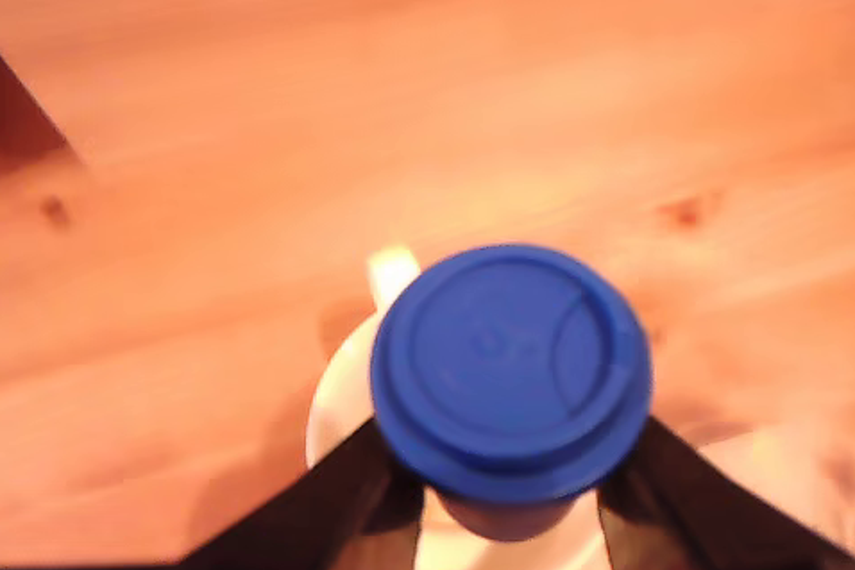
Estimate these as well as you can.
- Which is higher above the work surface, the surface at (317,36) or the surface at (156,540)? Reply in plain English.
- Of the surface at (317,36) and the surface at (156,540), the surface at (317,36) is higher.
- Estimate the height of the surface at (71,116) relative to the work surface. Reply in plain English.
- Measured up from the work surface, the surface at (71,116) is at 2.7 cm.
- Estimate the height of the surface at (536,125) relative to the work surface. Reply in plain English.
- Measured up from the work surface, the surface at (536,125) is at 0.0 cm.
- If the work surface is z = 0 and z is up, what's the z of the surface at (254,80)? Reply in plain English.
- The surface at (254,80) is 2.5 cm above the work surface.
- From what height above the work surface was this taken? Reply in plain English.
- The lens's height over the work surface is 28.5 cm.
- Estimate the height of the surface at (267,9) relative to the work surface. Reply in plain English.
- Relative to the work surface, the height of the surface at (267,9) is 6.1 cm.
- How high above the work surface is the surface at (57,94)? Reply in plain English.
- The surface at (57,94) is 4.1 cm above the work surface.
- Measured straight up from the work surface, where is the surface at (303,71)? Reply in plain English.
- The surface at (303,71) is 2.4 cm above the work surface.
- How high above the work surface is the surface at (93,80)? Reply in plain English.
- The surface at (93,80) is 4.4 cm above the work surface.
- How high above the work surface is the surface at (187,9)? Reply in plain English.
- Measured up from the work surface, the surface at (187,9) is at 6.9 cm.
